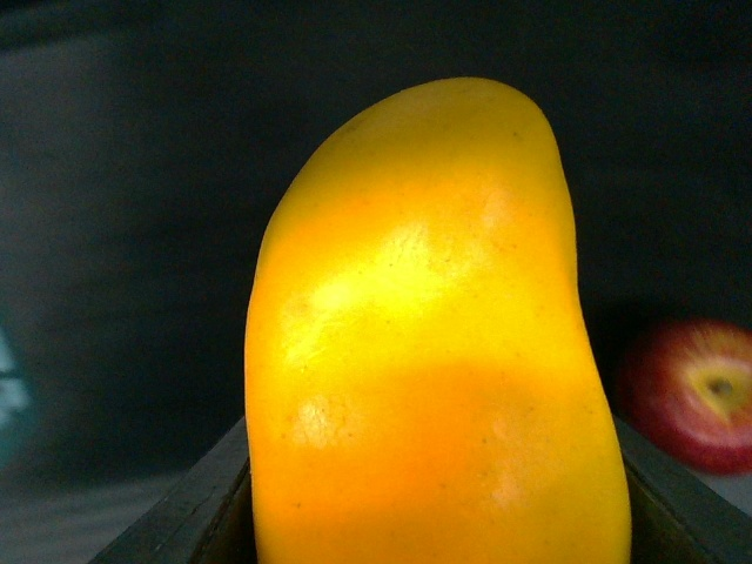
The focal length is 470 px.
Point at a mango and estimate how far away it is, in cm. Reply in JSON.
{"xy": [424, 340], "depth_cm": 6.3}
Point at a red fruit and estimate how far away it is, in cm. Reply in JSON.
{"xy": [692, 393], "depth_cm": 20.9}
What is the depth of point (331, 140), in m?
0.08
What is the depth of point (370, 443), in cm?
6.1
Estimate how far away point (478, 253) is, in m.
0.07
